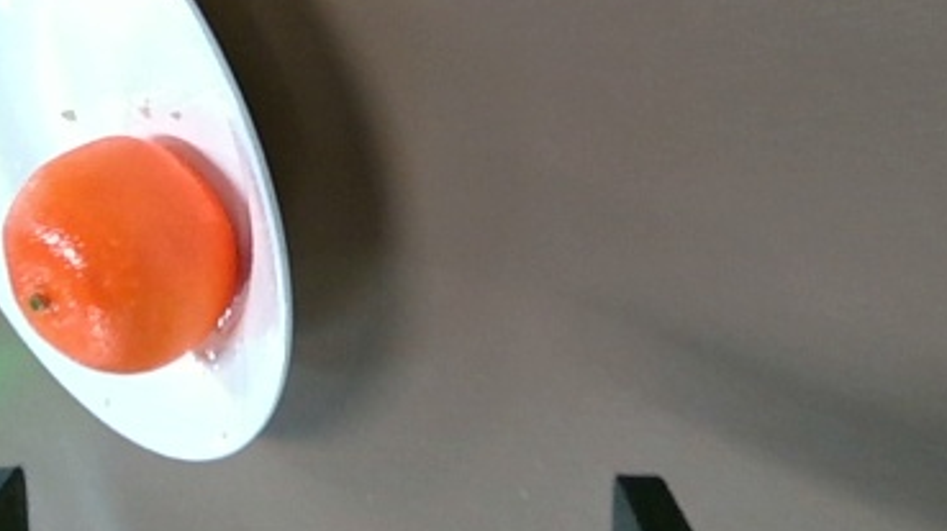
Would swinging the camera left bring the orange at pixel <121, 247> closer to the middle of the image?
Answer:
yes
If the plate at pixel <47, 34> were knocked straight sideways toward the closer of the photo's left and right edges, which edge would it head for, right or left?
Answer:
left
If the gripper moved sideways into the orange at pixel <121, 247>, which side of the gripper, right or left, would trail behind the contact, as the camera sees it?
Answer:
right
